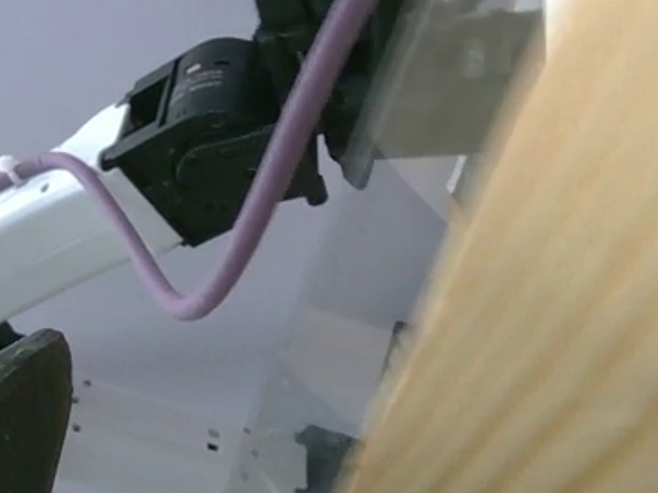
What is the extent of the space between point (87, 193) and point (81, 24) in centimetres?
42.5

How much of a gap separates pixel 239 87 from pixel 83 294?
51.6 centimetres

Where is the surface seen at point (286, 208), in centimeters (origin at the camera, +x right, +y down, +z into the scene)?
(-4.2, -3.7, 78.3)

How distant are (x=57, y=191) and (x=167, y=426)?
0.669 ft

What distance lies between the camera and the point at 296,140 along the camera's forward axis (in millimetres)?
304

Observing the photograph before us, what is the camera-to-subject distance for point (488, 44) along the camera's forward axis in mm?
302

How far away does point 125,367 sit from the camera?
812 millimetres

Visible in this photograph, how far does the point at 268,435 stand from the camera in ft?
1.75

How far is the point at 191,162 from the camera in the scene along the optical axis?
12.58 inches

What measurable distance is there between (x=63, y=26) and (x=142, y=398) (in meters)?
0.38

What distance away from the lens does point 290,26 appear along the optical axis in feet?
0.99

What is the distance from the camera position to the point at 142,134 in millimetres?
325

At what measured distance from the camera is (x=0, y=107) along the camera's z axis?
2.364 ft

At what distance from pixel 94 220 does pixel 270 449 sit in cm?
23.6

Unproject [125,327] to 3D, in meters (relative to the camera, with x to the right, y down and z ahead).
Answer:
(-0.206, 0.082, 0.800)

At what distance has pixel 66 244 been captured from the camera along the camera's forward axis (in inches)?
14.16

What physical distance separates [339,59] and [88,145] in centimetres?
12.5

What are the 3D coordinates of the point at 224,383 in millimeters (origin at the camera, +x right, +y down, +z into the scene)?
(-111, 145, 835)
